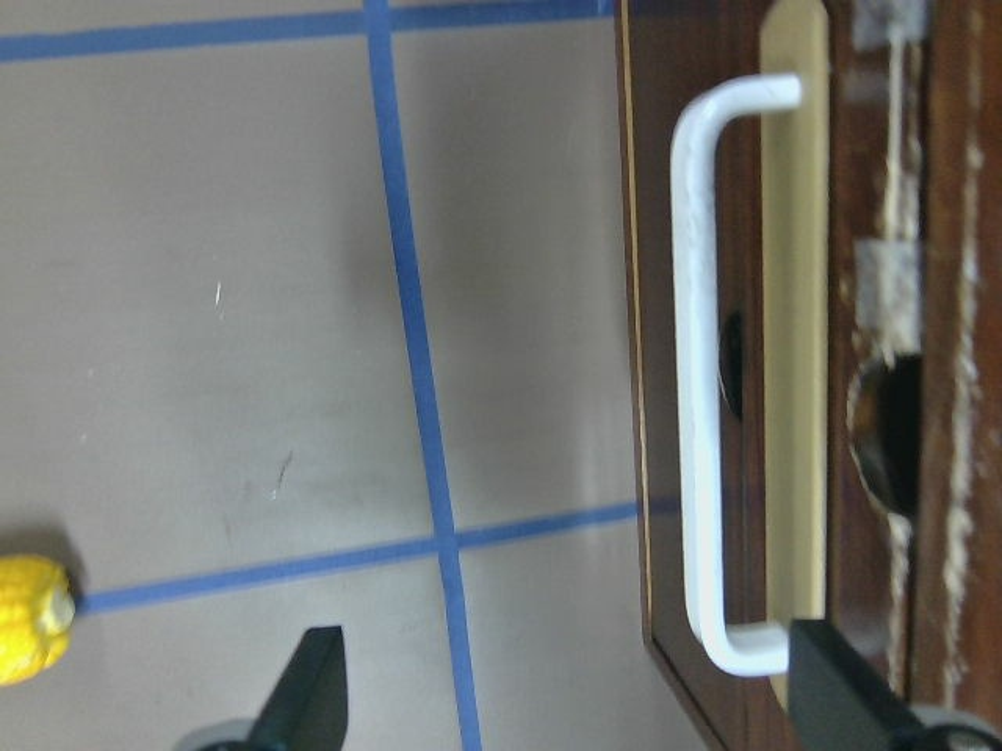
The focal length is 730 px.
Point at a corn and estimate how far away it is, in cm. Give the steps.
Location: (36, 603)
Opposite edges: (37, 557), (37, 673)
Size in the image = 673 - 557 = 116 px
Real size ≈ 5.1 cm
Depth = focal length × real size / size in the image = 730 × 5.1 / 116 = 32.1 cm
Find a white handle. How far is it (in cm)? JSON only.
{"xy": [756, 648], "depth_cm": 22.6}
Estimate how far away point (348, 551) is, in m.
0.368
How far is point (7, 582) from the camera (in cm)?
31.4
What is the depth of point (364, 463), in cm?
35.8
